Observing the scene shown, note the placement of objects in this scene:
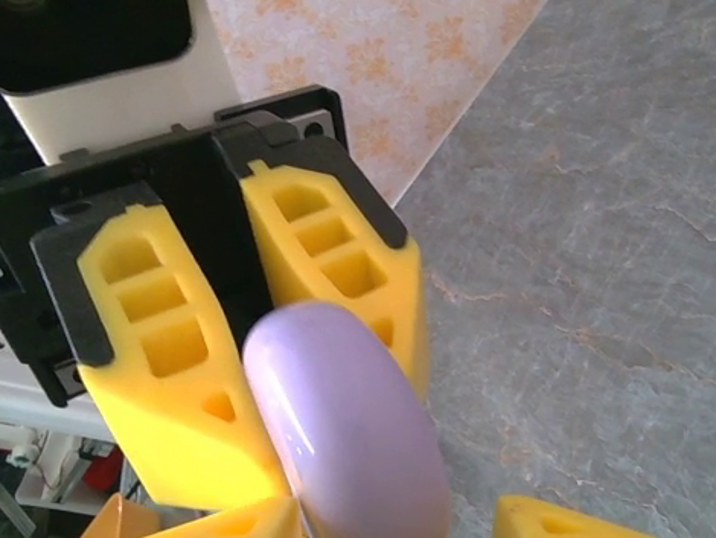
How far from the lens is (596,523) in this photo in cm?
7.6

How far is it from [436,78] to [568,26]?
0.607 feet

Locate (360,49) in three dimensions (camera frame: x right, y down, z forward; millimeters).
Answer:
(3, -246, 681)

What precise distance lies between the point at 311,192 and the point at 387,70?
0.607 meters

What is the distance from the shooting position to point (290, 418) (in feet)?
0.277

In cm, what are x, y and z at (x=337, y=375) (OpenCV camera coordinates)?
(-0.3, 1.5, 8.4)

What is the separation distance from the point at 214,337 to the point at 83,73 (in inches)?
2.45

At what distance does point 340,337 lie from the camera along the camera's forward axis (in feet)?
0.290

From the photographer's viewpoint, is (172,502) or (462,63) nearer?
(172,502)

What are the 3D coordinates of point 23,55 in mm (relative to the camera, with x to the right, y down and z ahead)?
(-63, -40, 117)

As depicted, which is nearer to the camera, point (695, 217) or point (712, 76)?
point (695, 217)

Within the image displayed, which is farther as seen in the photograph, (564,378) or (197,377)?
(564,378)

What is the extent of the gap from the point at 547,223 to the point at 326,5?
355 mm

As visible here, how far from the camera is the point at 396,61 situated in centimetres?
69.7

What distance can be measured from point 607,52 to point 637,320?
26.0cm

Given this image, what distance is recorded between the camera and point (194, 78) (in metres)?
0.153

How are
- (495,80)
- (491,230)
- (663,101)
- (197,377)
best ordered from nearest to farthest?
(197,377), (663,101), (491,230), (495,80)

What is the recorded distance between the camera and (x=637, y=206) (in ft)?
1.329

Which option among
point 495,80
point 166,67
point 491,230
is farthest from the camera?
point 495,80

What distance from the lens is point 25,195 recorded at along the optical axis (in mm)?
132

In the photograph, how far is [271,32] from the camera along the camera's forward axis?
2.140ft

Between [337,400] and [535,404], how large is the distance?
353 mm

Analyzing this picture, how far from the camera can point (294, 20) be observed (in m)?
0.652
